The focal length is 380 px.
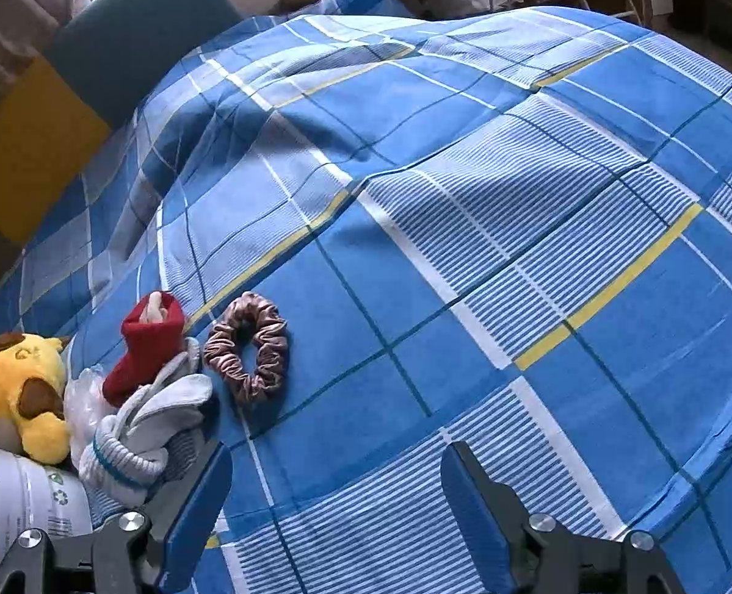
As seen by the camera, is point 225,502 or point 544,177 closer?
point 225,502

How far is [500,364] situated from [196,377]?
17.9cm

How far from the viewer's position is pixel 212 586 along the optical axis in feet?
0.489

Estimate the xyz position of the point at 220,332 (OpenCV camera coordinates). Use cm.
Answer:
(-9.0, 2.0, 21.8)

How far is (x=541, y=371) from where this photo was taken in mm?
155

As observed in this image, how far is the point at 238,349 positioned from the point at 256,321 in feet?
0.068

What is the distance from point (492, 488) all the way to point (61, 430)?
0.331 m

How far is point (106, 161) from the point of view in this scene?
1.824 feet

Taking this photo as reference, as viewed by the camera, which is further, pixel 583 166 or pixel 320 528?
pixel 583 166

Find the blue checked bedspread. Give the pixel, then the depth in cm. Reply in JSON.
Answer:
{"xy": [527, 225], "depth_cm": 19.2}

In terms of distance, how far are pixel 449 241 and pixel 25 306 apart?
64.5cm

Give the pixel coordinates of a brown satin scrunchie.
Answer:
[248, 349]

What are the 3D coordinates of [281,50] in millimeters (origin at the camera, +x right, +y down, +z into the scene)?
(-103, -333, 412)

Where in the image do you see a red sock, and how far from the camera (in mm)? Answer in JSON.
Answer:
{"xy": [144, 347], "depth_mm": 216}

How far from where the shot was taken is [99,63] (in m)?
0.525

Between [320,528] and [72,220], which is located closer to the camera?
[320,528]

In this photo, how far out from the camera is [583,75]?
0.783 ft

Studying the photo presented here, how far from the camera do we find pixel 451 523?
13.4cm

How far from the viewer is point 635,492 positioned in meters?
0.108

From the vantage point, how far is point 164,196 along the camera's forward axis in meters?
0.399
